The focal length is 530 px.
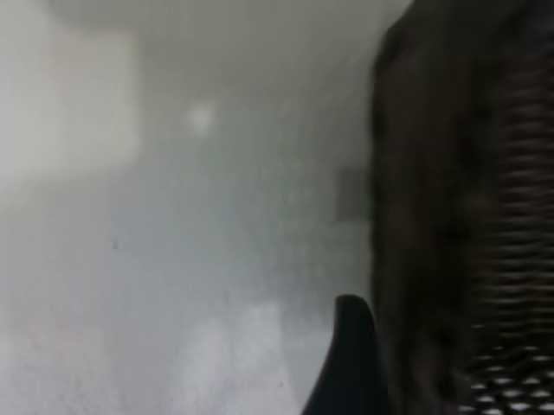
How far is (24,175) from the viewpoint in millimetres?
186

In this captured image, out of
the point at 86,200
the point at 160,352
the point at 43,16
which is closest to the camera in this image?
the point at 43,16

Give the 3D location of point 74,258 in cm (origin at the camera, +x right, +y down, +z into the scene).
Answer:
(-7.7, 1.6, 19.8)

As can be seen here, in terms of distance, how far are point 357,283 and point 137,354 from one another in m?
0.096

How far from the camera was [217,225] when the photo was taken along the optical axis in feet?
0.679

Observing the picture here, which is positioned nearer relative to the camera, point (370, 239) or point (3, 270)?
point (3, 270)

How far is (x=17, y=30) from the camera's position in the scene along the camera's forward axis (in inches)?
6.75

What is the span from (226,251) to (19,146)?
82mm

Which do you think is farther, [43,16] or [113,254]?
[113,254]

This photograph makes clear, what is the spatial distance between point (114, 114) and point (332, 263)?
10.4cm

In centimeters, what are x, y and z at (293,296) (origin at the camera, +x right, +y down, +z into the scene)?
(0.5, 3.5, 22.4)

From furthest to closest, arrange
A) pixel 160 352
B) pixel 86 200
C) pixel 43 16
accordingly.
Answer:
pixel 160 352, pixel 86 200, pixel 43 16

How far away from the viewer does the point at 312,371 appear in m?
0.237

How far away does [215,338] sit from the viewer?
0.221 metres

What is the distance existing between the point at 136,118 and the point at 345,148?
80 mm

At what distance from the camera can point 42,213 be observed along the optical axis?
0.191 m

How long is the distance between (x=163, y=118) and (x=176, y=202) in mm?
32

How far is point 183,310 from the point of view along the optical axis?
214 millimetres

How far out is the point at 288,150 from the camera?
0.205 m

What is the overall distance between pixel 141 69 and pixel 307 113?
62 millimetres

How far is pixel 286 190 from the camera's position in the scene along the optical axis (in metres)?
0.209

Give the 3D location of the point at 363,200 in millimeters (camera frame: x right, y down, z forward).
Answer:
(33, -6, 218)
